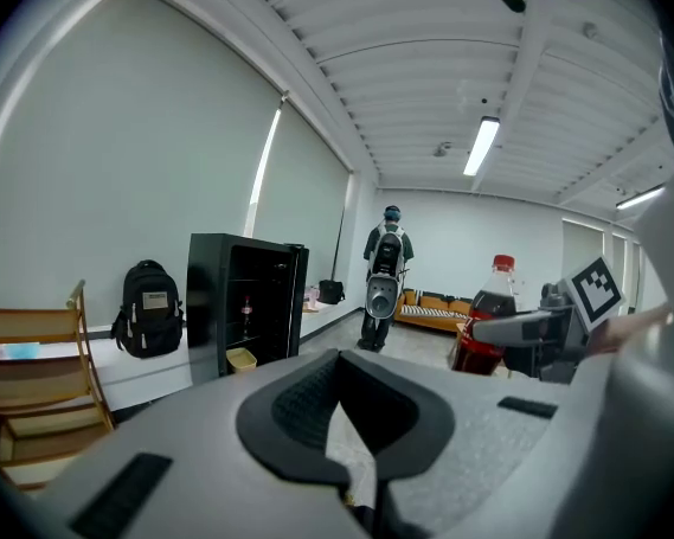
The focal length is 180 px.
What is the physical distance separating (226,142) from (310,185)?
1158 mm

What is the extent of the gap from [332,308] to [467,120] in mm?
3112

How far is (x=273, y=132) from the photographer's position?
4.517 feet

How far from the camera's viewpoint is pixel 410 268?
3.54m

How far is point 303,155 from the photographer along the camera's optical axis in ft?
6.04

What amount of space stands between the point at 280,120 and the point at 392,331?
321.2 cm

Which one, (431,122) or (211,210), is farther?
(431,122)

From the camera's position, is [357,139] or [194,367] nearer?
[194,367]

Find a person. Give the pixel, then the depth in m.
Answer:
(392, 215), 1.937 m

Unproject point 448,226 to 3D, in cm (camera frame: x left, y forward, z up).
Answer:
(-229.5, 326.7, 87.5)

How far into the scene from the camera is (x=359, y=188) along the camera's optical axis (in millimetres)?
2980

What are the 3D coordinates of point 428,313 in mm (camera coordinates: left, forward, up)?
(-1585, 2868, -772)

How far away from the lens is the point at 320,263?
260.1 cm

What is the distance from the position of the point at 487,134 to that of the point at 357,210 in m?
2.17

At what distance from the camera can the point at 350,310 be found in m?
3.34

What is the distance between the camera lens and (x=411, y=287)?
3.53 m

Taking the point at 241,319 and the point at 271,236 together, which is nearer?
the point at 241,319

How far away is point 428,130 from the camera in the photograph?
6.385 ft
